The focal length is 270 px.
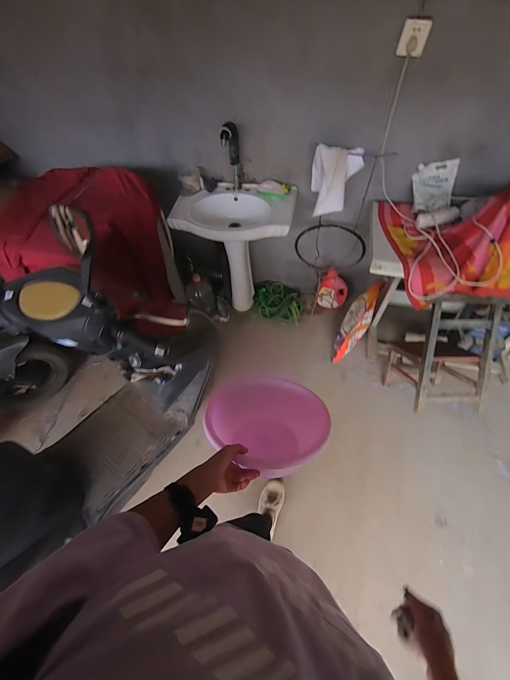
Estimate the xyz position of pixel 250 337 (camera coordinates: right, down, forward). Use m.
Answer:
(-0.031, -0.019, 1.938)

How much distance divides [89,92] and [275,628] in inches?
80.17

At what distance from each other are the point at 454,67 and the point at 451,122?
187mm

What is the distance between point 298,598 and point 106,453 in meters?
1.10

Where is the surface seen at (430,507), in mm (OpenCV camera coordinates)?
(820, 784, 1256)

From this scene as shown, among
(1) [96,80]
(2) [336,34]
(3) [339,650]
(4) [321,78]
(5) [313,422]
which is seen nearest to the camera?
(3) [339,650]

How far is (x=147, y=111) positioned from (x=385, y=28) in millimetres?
1133

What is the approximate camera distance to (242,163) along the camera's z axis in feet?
4.65

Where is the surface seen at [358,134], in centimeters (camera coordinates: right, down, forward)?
(47.0, -92.9, 121.8)

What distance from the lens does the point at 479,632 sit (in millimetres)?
1033

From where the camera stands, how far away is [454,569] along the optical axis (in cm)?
113.1

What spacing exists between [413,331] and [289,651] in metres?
1.75

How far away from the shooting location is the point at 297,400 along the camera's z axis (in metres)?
0.79

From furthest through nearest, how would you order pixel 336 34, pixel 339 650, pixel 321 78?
pixel 321 78 → pixel 336 34 → pixel 339 650

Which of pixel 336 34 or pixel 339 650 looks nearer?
pixel 339 650

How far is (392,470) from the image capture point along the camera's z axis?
1.35 metres

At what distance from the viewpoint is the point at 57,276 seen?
695 mm

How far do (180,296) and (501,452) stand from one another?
77.10 inches

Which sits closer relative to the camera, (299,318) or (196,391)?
(196,391)

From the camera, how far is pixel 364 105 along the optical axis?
1147mm

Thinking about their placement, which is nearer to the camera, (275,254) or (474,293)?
(474,293)

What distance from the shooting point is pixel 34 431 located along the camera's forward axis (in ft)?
5.12

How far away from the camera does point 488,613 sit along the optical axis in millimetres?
1059
